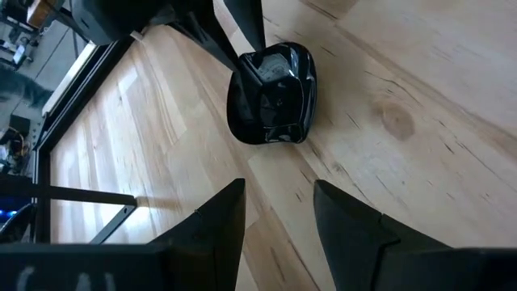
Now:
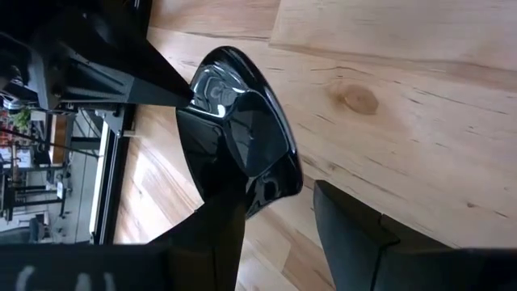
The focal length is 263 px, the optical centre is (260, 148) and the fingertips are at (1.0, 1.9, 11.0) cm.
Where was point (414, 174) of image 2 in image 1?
[413, 210]
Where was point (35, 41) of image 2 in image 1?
out of view
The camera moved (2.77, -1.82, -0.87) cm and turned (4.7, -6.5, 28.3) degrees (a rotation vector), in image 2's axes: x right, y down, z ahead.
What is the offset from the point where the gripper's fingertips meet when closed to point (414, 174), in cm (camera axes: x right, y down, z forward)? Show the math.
Same point in image 1: (413, 210)
Lens distortion: small
Corrected for the turn = (413, 210) rotated by (-4.7, 6.5, -28.3) degrees = (475, 142)
Shift in x = 475 - 414 = 61 px
Pixels from centre = 475 - 260 = 215 px
Depth = (focal length × move right - pixels from centre × move ahead) / shift = (263 × 2.77 - 215 × (-0.87)) / 61 = (728.51 - (-187.05)) / 61 = 915.56 / 61 = 15.0 cm
Right of the camera = (x - centre x) × depth / focal length = (414 - 260) × 15.0 / 263 = 8.8 cm
Down from the camera = (y - centre y) × depth / focal length = (174 - 148) × 15.0 / 263 = 1.5 cm
From the fingertips = (right, down, depth) - fingertips = (8.8, 1.5, 15.0) - (1.0, 1.9, 11.0) = (7.8, -0.4, 4.0) cm
Is that point where the fingertips would close? no
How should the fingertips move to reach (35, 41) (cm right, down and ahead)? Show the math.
Same point in image 1: out of view, so can't triangulate
Estimated depth ≈ 11.1 cm
Right of the camera ≈ -9.7 cm
Down from the camera ≈ -4.6 cm
From the fingertips = (right, down, depth) - fingertips = (-9.7, -4.6, 11.1) - (1.0, 1.9, 11.0) = (-10.7, -6.5, 0.1) cm
Is that point where the fingertips would close? no
